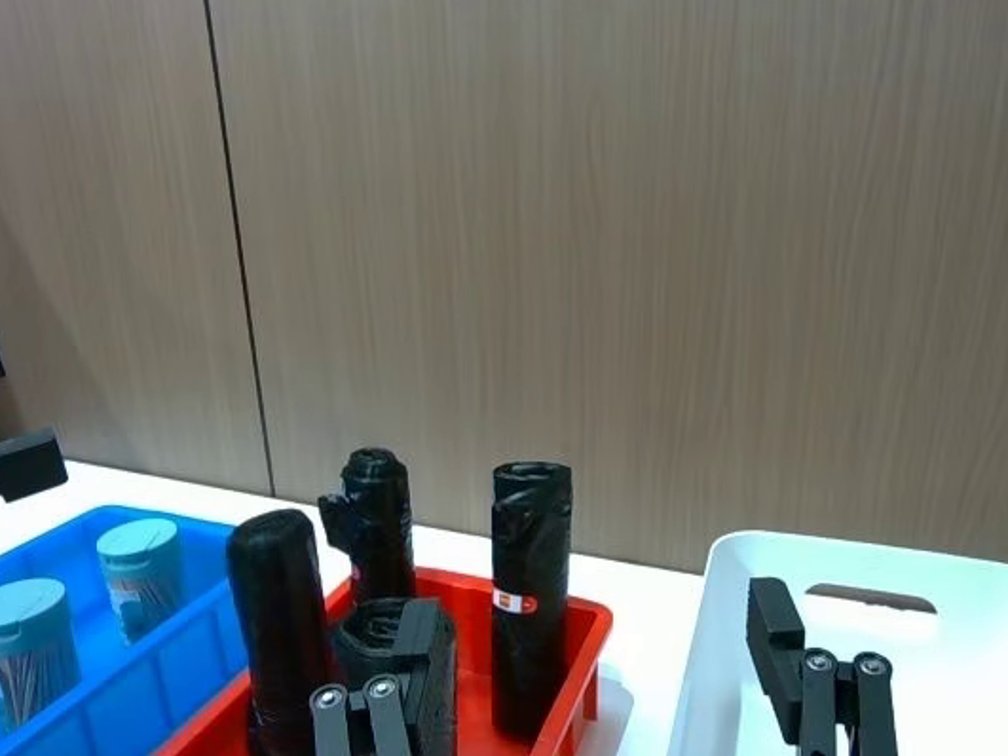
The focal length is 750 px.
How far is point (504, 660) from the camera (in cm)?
43.3
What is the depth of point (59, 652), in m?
0.439
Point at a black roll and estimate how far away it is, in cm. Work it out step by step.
Location: (534, 498)
Edge pixels: (494, 600), (564, 600)
Span in the image = 564 - 494 = 70 px
Physical span ≈ 4.1 cm
Distance from the camera = focal length × physical span / span in the image = 750 × 4.1 / 70 = 43.9 cm
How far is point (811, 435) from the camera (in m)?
0.563
